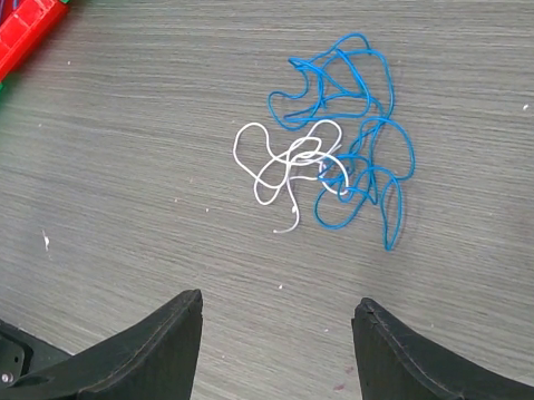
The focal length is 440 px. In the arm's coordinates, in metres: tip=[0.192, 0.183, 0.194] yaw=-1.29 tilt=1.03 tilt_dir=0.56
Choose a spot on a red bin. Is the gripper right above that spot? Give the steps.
Red bin: pixel (26, 22)
Where the gripper would land: (385, 300)
Offset right in the picture ≈ -0.336 m
Offset up in the picture ≈ 0.269 m
Picture right, in the arm's axes = (cos(yaw), sin(yaw)) = (cos(-1.29), sin(-1.29)) = (0.277, -0.961)
Picture up, in the arm's axes = (-sin(yaw), cos(yaw)) = (0.961, 0.277)
Move = offset right × picture right + offset up × picture up = -0.336 × (0.277, -0.961) + 0.269 × (0.961, 0.277) = (0.165, 0.397) m
New position = tip + move = (0.192, 0.183) + (0.165, 0.397) = (0.357, 0.580) m
Length of the move = √(0.165² + 0.397²) = 0.430 m
Lined up (within 0.02 m)? 0.430 ≥ 0.02, so no
